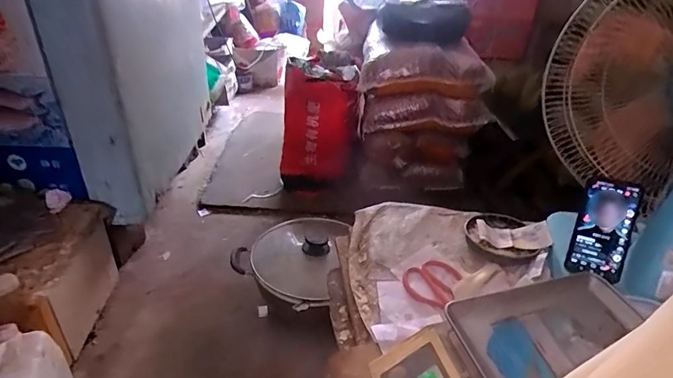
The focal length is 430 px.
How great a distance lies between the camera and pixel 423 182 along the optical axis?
162.9cm

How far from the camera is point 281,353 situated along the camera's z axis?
110.3cm

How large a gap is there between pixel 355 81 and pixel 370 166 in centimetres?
31.5

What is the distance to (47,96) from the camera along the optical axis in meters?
0.978

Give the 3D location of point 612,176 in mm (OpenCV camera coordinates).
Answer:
(442, -21, 688)

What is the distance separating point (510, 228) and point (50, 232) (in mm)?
1042

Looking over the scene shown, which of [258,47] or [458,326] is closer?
[458,326]

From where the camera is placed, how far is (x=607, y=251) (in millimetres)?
660

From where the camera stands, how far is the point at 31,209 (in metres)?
1.052

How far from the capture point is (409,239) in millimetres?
804

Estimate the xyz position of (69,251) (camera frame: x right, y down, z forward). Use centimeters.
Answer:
(-59.5, 13.9, 95.6)

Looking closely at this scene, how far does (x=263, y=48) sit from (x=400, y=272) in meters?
2.393

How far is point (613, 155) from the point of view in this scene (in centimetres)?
68.1

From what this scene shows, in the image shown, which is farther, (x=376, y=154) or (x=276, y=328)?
(x=376, y=154)

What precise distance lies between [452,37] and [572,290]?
1253 mm

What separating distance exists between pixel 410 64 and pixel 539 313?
105.6 centimetres

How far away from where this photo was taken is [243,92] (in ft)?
8.617

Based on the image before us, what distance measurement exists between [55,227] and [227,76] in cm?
118.5

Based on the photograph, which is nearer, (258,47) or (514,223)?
(514,223)

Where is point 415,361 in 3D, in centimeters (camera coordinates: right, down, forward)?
(9.3, 20.2, 50.5)

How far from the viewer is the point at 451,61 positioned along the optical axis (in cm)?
140.5

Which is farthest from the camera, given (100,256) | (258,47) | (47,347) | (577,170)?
(258,47)

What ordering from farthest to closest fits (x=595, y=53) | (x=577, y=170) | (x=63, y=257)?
(x=63, y=257), (x=577, y=170), (x=595, y=53)
